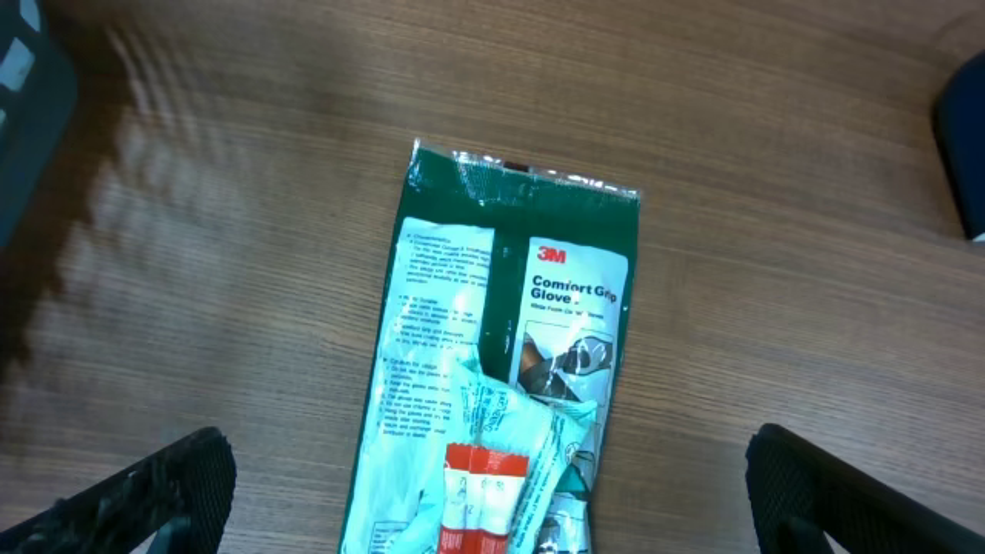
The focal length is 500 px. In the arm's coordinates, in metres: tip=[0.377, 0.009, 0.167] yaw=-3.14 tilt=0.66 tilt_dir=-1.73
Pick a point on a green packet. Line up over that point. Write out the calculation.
Green packet: pixel (508, 354)
Spot straight below the gripper: (456, 406)
Gap right in the image ≈ 0.027 m
Gap up in the image ≈ 0.027 m
Image right, in the arm's axes = (cos(yaw), sin(yaw)) = (cos(-3.14), sin(-3.14)) = (-1.000, -0.002)
Image up, in the arm's axes = (-sin(yaw), cos(yaw)) = (0.002, -1.000)
Move = gap right × image right + gap up × image up = 0.027 × (-1.000, -0.002) + 0.027 × (0.002, -1.000) = (-0.027, -0.027) m
New position = tip + move = (0.377, 0.009) + (-0.027, -0.027) = (0.350, -0.018) m
Length of the move = √((-0.027)² + (-0.027)²) = 0.038 m
Lined up before the move (within 0.02 m)? 0.038 ≥ 0.02, so no
